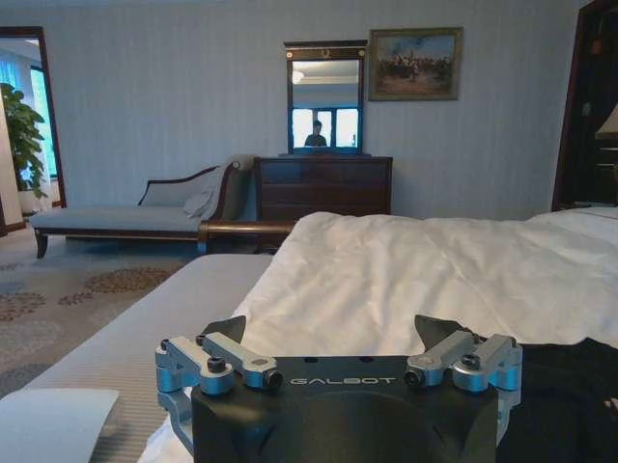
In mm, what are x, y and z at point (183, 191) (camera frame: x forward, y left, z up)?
(3655, 1213, 434)

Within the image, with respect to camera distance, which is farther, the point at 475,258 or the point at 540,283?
the point at 475,258

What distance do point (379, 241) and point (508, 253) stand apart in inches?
14.84

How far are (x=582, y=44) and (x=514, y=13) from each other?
61.3cm

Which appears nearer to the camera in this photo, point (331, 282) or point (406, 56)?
point (331, 282)

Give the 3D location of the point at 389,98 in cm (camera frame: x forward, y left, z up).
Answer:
(347.6, -72.6, 126.2)

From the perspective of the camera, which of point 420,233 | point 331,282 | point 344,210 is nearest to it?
point 331,282

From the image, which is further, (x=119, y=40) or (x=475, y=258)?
(x=119, y=40)

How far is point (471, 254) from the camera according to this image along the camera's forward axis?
43.80 inches

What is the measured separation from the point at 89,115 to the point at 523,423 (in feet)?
14.297

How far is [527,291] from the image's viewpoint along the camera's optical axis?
806 mm

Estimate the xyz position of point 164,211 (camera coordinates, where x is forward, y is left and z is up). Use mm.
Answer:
(3337, 1278, 218)

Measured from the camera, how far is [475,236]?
1298 millimetres

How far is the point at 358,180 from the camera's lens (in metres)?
3.176

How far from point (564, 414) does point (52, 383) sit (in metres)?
0.907

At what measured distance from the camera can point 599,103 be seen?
10.303ft

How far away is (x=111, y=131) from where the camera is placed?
375.1 cm

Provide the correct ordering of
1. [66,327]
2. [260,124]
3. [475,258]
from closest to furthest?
[475,258]
[66,327]
[260,124]

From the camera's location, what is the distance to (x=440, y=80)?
3408mm

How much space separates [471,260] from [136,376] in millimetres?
880

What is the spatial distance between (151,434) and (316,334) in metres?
0.331

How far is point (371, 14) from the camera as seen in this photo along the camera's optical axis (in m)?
3.341

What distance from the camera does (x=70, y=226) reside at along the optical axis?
324.1 cm
